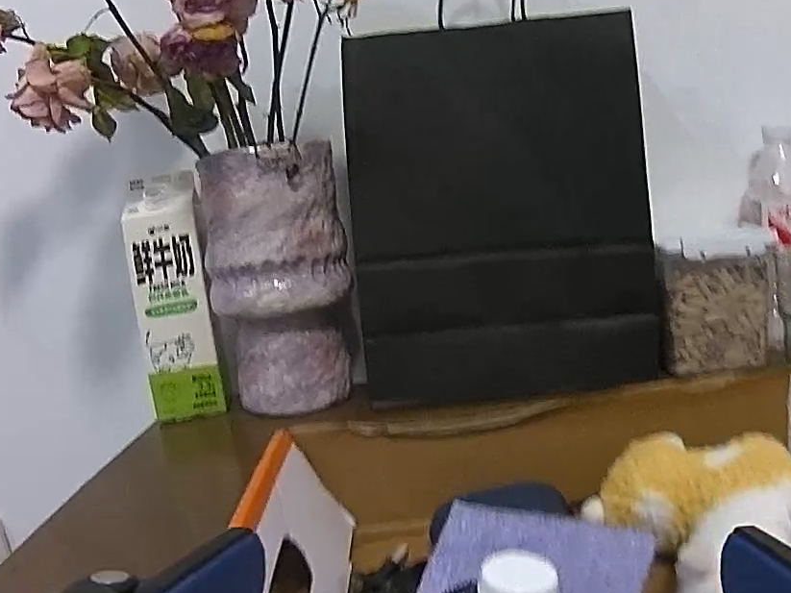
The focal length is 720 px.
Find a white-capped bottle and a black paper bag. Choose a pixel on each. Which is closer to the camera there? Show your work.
White-capped bottle: pixel (779, 191), depth ≈ 67.2 cm
Black paper bag: pixel (491, 144), depth ≈ 59.2 cm
Depths: 59.2 < 67.2
Closer: black paper bag
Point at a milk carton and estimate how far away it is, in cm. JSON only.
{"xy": [160, 213], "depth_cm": 61.6}
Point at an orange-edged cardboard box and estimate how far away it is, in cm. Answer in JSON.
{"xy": [336, 495], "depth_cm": 39.9}
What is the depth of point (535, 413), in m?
0.400
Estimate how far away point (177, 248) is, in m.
0.625
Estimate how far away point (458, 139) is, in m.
0.593
